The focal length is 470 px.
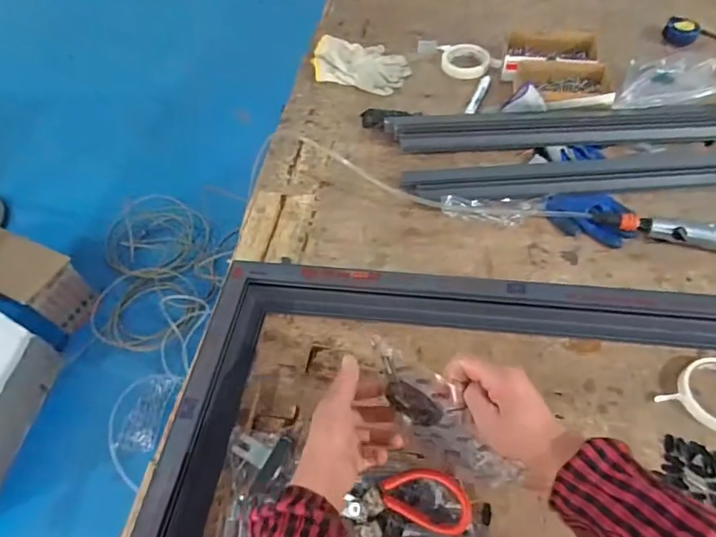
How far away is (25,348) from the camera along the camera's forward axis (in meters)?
1.45

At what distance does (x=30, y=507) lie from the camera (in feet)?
4.41

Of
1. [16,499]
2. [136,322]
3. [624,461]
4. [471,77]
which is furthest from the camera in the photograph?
[136,322]

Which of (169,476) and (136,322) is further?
(136,322)

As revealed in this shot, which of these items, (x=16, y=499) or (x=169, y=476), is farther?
(x=16, y=499)

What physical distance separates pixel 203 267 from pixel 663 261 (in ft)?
4.43

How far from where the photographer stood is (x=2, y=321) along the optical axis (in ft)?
4.53

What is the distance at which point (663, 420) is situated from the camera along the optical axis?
0.56m

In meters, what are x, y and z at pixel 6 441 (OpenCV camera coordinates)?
(-1.001, 0.493, 1.397)

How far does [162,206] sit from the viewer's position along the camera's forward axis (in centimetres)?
183.6

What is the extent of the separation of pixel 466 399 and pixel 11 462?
1.54 m

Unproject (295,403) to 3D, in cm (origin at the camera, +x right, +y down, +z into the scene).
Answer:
(-8.1, 17.8, 62.2)

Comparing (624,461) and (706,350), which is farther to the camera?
(706,350)

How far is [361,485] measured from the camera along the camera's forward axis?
0.54 metres

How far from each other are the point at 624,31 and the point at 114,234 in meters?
1.75

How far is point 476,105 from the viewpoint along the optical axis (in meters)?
0.91

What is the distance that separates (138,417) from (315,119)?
1.08m

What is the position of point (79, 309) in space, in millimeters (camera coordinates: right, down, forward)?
(-933, 139, 1634)

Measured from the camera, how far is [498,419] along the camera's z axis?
407mm

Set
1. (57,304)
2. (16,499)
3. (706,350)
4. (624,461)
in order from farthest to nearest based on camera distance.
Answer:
(57,304) → (16,499) → (706,350) → (624,461)

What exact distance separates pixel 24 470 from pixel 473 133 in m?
1.53

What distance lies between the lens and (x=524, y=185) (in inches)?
31.01

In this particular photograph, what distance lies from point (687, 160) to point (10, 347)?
5.742 ft
